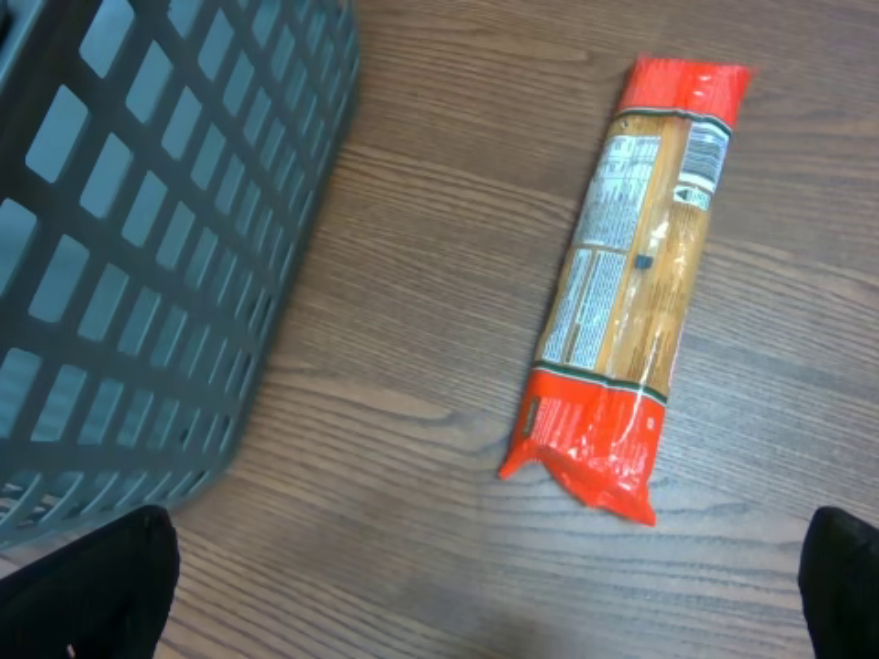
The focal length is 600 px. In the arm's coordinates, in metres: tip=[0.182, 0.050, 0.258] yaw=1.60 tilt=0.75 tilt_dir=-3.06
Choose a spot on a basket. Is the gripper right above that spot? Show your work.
Basket: pixel (116, 130)
Spot straight below the gripper: (494, 520)
Offset right in the image ≈ -0.114 m
Offset up in the image ≈ 0.115 m
Image right, in the arm's axes = (cos(yaw), sin(yaw)) = (cos(1.60), sin(1.60)) = (-0.029, 1.000)
Image up, in the arm's axes = (-sin(yaw), cos(yaw)) = (-1.000, -0.029)
Move = offset right × image right + offset up × image up = -0.114 × (-0.029, 1.000) + 0.115 × (-1.000, -0.029) = (-0.112, -0.117) m
Target = tip + move = (0.182, 0.050) + (-0.112, -0.117) = (0.070, -0.067) m
Length of the move = √((-0.112)² + (-0.117)²) = 0.162 m
Lined up (within 0.02 m)? 0.162 ≥ 0.02, so no
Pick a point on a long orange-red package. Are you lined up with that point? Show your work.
Long orange-red package: pixel (588, 427)
Spot straight below the gripper: (494, 520)
Offset right in the image ≈ 0.051 m
Offset up in the image ≈ 0.051 m
Image right, in the arm's axes = (cos(yaw), sin(yaw)) = (cos(1.60), sin(1.60)) = (-0.029, 1.000)
Image up, in the arm's axes = (-sin(yaw), cos(yaw)) = (-1.000, -0.029)
Move = offset right × image right + offset up × image up = 0.051 × (-0.029, 1.000) + 0.051 × (-1.000, -0.029) = (-0.052, 0.050) m
Target = tip + move = (0.182, 0.050) + (-0.052, 0.050) = (0.130, 0.100) m
Length of the move = √((-0.052)² + 0.050²) = 0.072 m
Lined up (within 0.02 m)? 0.072 ≥ 0.02, so no
